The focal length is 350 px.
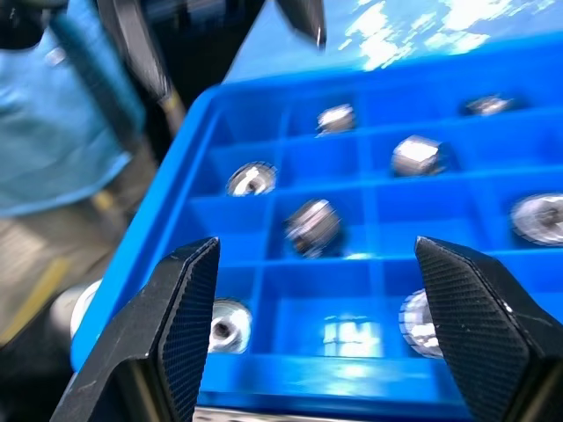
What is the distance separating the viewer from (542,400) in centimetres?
6.0

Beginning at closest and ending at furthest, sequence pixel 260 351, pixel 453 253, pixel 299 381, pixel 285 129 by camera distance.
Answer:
1. pixel 453 253
2. pixel 299 381
3. pixel 260 351
4. pixel 285 129

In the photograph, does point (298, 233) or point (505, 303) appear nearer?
point (505, 303)

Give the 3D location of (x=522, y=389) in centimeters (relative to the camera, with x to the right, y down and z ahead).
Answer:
(4.4, 3.2, 6.1)

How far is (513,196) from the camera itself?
0.18 metres

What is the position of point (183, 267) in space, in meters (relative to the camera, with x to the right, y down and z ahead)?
(-0.021, 0.013, 0.078)

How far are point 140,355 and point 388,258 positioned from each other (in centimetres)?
12.2

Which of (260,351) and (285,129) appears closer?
(260,351)

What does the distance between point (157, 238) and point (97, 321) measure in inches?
2.02

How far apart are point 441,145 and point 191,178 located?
155 mm

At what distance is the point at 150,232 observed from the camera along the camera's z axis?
0.573ft

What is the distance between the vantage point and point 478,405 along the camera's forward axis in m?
0.07

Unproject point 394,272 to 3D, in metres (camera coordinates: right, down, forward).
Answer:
(0.055, 0.028, 0.160)

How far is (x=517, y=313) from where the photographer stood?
65 millimetres

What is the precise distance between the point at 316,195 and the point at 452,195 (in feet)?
0.24

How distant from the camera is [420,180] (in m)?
0.18

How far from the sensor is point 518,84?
223mm

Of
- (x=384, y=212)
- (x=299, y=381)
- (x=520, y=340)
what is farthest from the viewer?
(x=384, y=212)

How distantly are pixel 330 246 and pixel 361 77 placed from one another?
120 mm

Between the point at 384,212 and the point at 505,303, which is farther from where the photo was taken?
the point at 384,212

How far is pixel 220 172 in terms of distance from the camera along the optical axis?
239mm

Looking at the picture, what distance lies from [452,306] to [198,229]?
0.16 metres

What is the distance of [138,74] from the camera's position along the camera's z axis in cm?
12.3
